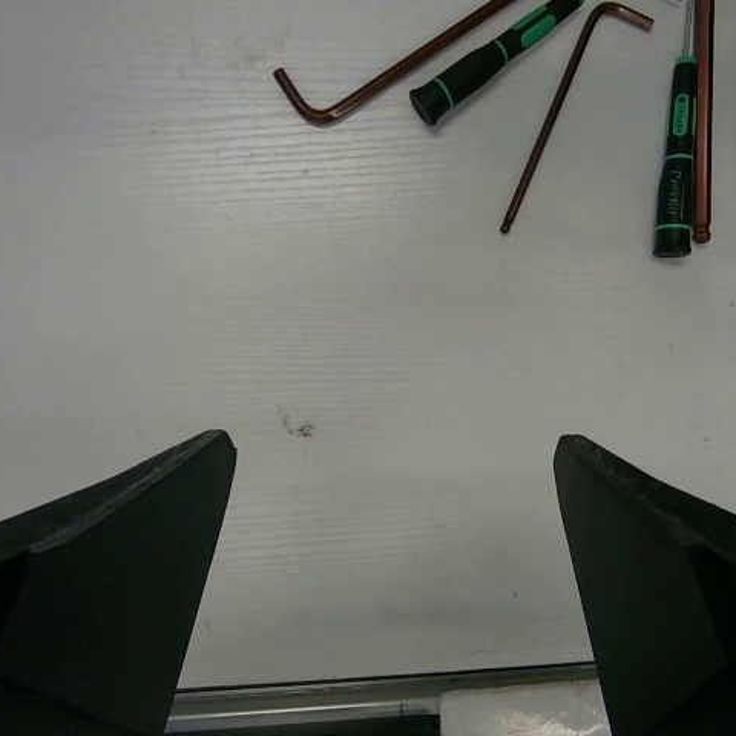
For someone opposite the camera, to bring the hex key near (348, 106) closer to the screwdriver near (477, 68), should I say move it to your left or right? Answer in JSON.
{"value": "left"}

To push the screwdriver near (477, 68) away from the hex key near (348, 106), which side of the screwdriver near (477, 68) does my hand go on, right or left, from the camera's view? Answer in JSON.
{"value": "left"}

